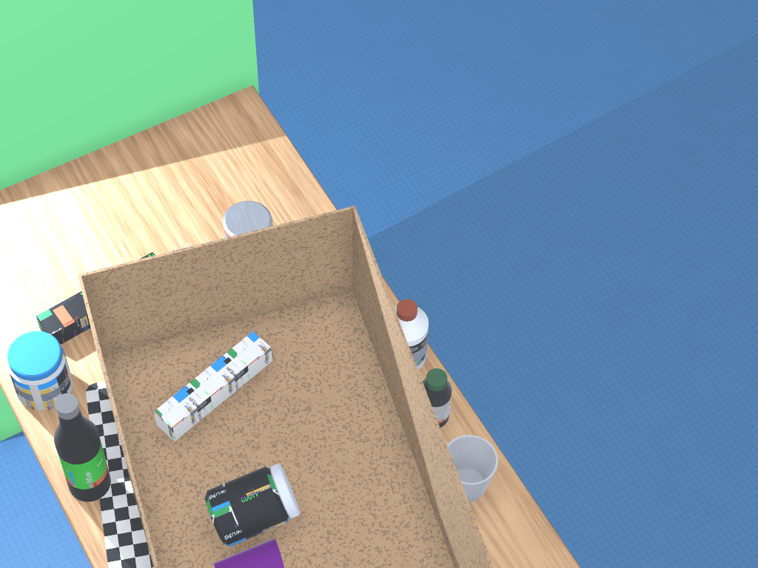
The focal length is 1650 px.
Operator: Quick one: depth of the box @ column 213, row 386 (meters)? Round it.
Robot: 2.4 metres
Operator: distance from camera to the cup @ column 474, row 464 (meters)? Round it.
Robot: 2.3 metres
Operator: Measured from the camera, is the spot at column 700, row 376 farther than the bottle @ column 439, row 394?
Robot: Yes
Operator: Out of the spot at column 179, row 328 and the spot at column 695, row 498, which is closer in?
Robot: The spot at column 179, row 328
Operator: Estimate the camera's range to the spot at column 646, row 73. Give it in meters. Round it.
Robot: 3.7 metres
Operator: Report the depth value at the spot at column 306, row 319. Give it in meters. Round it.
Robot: 2.5 metres
